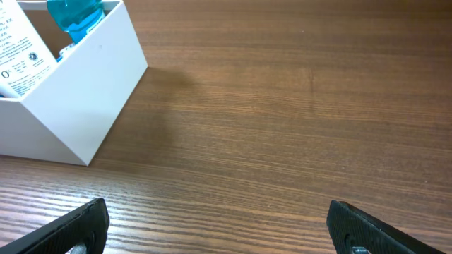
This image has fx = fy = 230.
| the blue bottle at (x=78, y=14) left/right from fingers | Left by 16 cm |
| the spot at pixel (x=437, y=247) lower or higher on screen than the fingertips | Lower |
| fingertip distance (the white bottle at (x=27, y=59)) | 22 cm |
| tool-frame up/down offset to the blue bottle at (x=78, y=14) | Up by 8 cm |
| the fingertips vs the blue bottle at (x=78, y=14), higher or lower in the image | Lower |
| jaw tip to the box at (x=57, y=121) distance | 20 cm |
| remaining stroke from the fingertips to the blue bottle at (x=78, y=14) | 20 cm |
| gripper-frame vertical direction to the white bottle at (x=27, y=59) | Up |
